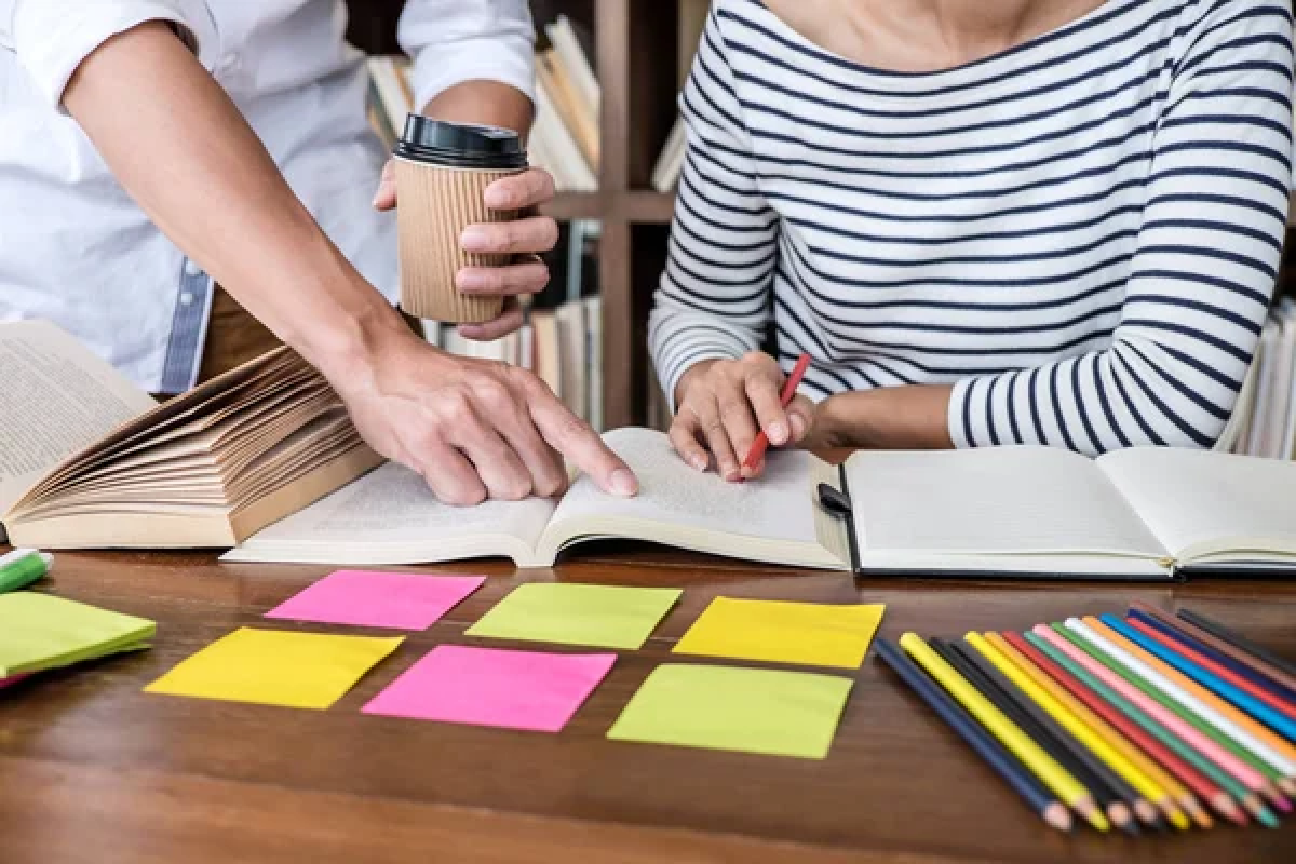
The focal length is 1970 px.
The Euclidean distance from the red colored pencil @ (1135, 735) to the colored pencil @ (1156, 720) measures 1.4 centimeters.
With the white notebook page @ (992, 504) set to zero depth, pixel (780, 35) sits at 34.5 centimeters.
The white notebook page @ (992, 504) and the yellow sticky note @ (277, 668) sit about 34.6 centimeters from each other.
